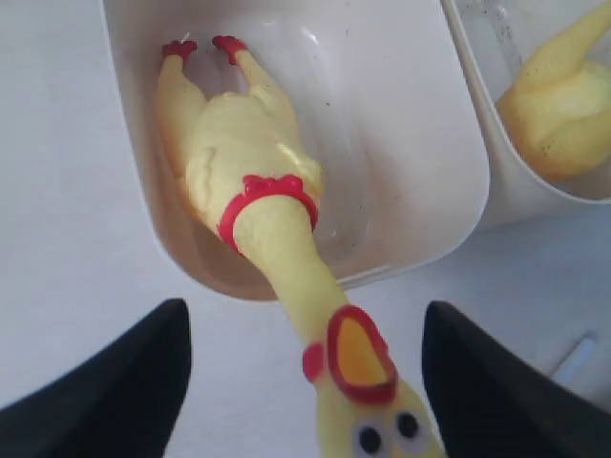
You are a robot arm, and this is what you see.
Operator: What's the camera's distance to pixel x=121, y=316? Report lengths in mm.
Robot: 334mm
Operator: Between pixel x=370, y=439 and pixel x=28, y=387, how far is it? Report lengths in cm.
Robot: 26.7cm
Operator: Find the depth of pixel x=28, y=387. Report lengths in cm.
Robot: 31.3cm
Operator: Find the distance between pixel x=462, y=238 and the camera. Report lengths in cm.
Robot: 24.1cm
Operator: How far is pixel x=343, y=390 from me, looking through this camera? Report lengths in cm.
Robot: 15.8cm
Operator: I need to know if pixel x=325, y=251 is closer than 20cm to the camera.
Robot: nope
